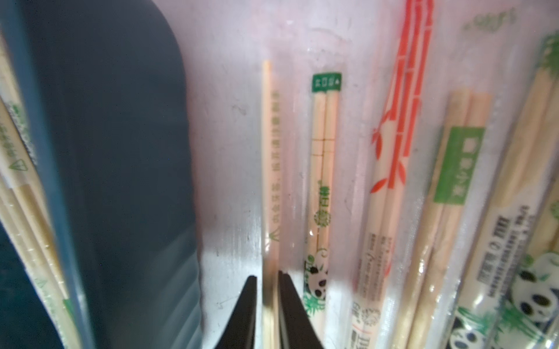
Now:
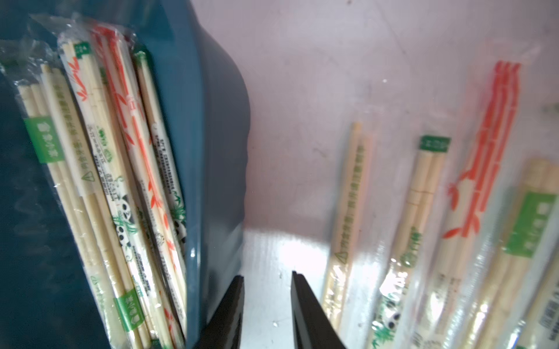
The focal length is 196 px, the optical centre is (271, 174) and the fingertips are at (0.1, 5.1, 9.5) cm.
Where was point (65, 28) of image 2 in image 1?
out of view
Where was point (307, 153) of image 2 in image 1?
[227, 113]
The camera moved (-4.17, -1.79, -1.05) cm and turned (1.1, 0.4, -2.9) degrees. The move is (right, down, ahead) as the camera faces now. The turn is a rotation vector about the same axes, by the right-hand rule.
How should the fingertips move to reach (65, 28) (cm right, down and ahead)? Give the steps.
Match in image 1: out of view, so can't triangulate
Estimated depth ≈ 10.2 cm
Right of the camera ≈ -10.7 cm
Down from the camera ≈ -7.1 cm
Offset = (right, down, depth) - fingertips = (-10.7, -7.1, 10.2) - (0.1, 5.1, 9.5) = (-10.8, -12.2, 0.7) cm
Between the fingers? no
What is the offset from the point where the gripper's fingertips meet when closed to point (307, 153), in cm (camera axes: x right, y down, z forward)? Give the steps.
Match in image 1: (227, 113)
Lens distortion: small
Corrected for the turn = (227, 113) rotated by (-1.1, -0.4, 2.9) degrees = (229, 115)
Disparity in x = 229 - 307 = -78 px
Pixels from centre = 229 - 271 = -42 px
Depth = (focal length * move right - pixels from centre * move ahead) / disparity = (196 * (-4.17) - (-42) * (-1.05)) / (-78) = (-817.32 - 44.1) / (-78) = -861.42 / (-78) = 11.0 cm
Right of the camera = (x - centre x) * depth / focal length = (307 - 271) * 11.0 / 196 = 2.0 cm
Down from the camera = (y - centre y) * depth / focal length = (153 - 174) * 11.0 / 196 = -1.2 cm
Offset = (right, down, depth) - fingertips = (2.0, -1.2, 11.0) - (0.1, 5.1, 9.5) = (1.9, -6.3, 1.5) cm
Between the fingers? no
